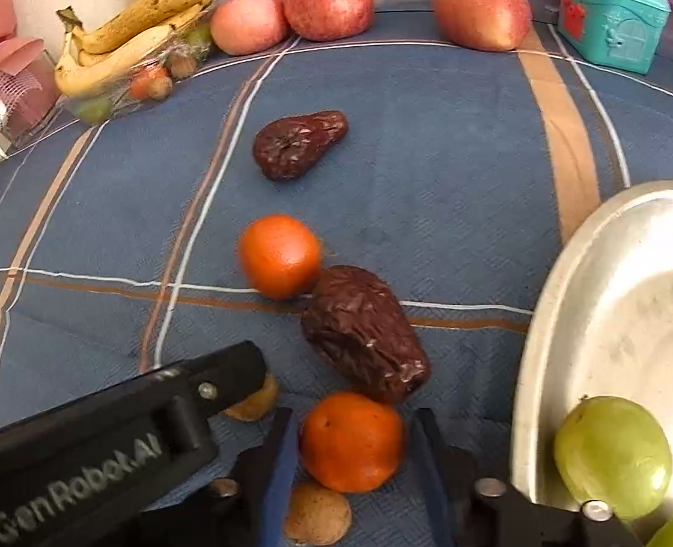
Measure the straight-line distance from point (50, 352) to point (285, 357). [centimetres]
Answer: about 17.9 cm
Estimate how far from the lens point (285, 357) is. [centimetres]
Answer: about 15.3 cm
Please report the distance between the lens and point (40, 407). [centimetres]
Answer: about 17.4 cm
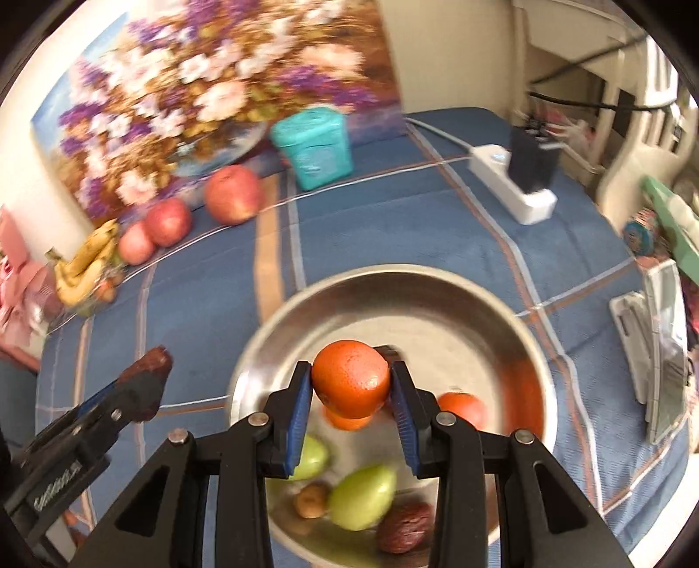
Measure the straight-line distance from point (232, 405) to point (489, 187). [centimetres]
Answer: about 34.7 cm
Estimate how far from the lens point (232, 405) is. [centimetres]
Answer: about 18.1 cm
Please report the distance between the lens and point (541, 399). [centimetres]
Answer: about 13.8 cm
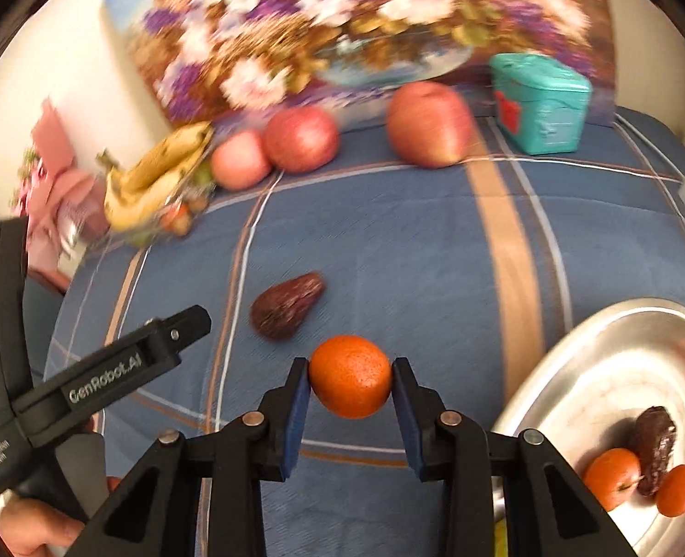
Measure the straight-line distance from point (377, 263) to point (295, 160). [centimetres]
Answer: about 14.5 cm
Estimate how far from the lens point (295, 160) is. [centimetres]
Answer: about 26.1 cm
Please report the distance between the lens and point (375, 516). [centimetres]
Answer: about 11.6 cm
